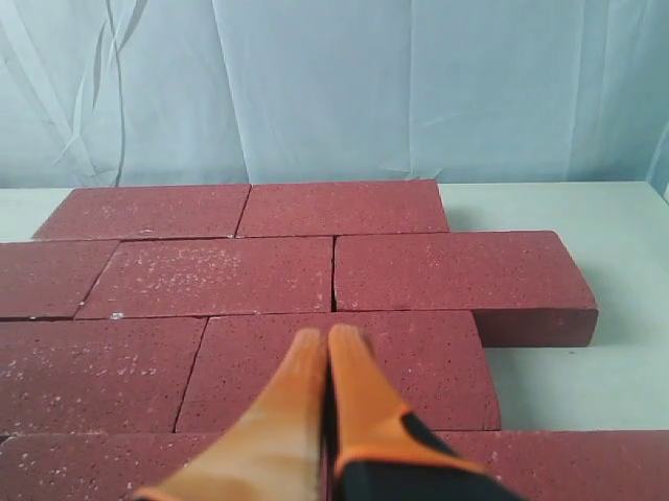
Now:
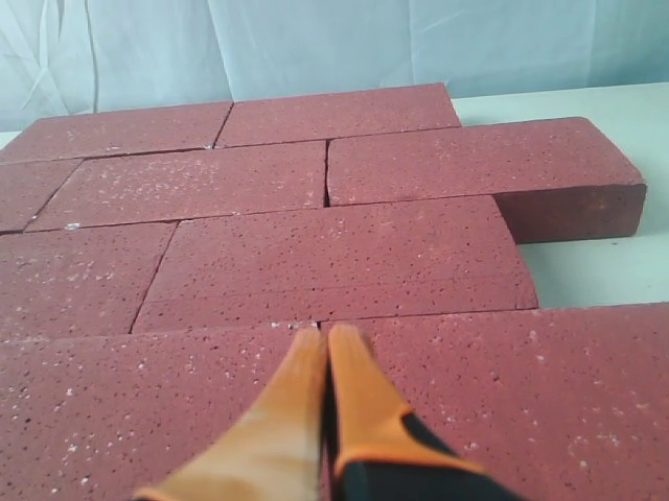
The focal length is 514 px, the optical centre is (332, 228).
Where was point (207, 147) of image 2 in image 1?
[229, 236]
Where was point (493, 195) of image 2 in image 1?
[472, 311]
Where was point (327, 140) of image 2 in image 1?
[334, 237]
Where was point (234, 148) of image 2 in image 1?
[253, 239]
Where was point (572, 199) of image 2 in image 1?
[537, 317]
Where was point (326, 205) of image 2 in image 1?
[333, 309]
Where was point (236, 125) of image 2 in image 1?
[254, 214]
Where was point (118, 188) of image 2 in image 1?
[153, 277]
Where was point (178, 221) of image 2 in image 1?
[207, 317]
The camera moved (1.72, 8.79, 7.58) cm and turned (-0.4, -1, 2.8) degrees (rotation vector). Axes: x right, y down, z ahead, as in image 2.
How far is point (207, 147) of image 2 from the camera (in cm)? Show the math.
Same point in image 1: (229, 236)
Lens distortion: small
Without the rotation = (229, 236) rotated by (0.4, 1, -2.8) degrees = (239, 237)
Parallax in y = 237 - 147 = 90 px
Pixels from centre = 237 - 228 = 9 px
Depth = (focal length · move down - pixels from centre · move ahead) / parallax = (514 · 8.79 - 9 · 7.58) / 90 = (4518.06 - 68.22) / 90 = 4449.84 / 90 = 49.4 cm
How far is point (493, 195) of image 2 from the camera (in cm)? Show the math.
Same point in image 1: (472, 311)
Lens distortion: small
Without the rotation = (472, 311) rotated by (0.4, 1, -2.8) degrees = (485, 301)
Parallax in y = 301 - 195 = 106 px
Pixels from centre = 301 - 228 = 73 px
Depth = (focal length · move down - pixels from centre · move ahead) / parallax = (514 · 8.79 - 73 · 7.58) / 106 = (4518.06 - 553.34) / 106 = 3964.72 / 106 = 37.4 cm
